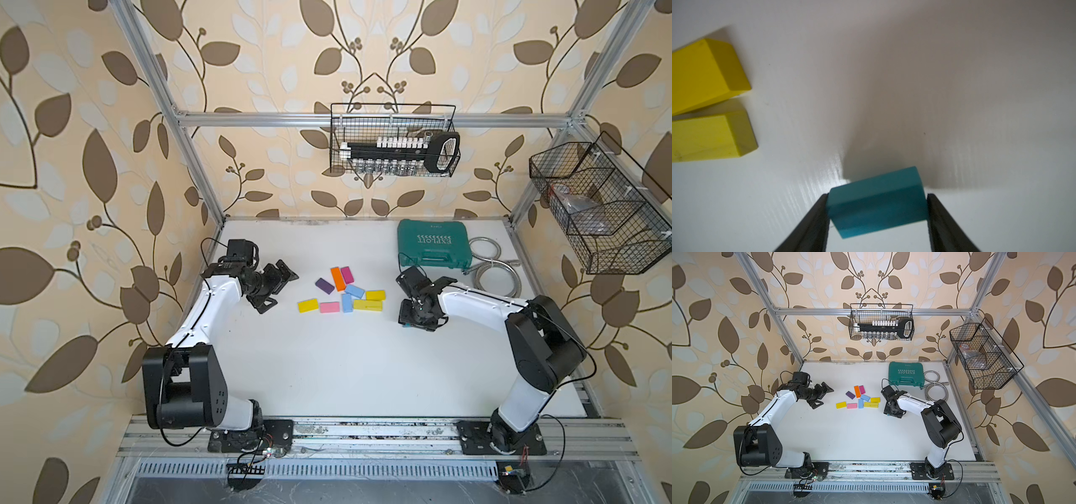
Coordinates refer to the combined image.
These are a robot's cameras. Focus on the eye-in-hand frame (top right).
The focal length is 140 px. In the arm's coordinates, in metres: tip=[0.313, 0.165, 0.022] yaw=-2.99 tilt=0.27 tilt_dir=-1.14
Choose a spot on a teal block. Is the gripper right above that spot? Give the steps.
Teal block: pixel (875, 187)
Going straight down, the gripper lands at: (876, 205)
Error right in the image: about 0.000 m
Error up in the image: about 0.016 m
Image right, in the arm's axes = (cos(yaw), sin(yaw)) = (cos(-2.99), sin(-2.99)) = (-0.989, -0.151)
Image up, in the arm's axes = (-sin(yaw), cos(yaw)) = (0.151, -0.989)
Move = error right * image right + error up * image up = 0.000 * (-0.989, -0.151) + 0.016 * (0.151, -0.989) = (0.002, -0.016) m
Goal = tip + move = (0.313, 0.165) + (0.002, -0.016) = (0.315, 0.149) m
Distance to move = sqrt(0.002^2 + (-0.016)^2) = 0.016 m
Lined up (within 0.02 m)? 0.016 < 0.02, so yes
